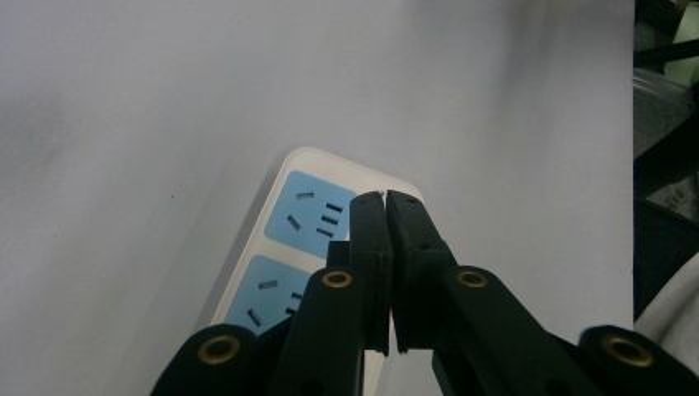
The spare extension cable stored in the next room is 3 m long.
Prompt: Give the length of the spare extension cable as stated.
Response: 3 m

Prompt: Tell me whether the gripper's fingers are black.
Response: Yes, the gripper's fingers are black.

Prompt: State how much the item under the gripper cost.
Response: I can't tell its price from the photo.

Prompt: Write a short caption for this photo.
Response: Black gripper above a power strip

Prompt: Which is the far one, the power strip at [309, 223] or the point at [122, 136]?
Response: the point at [122, 136]

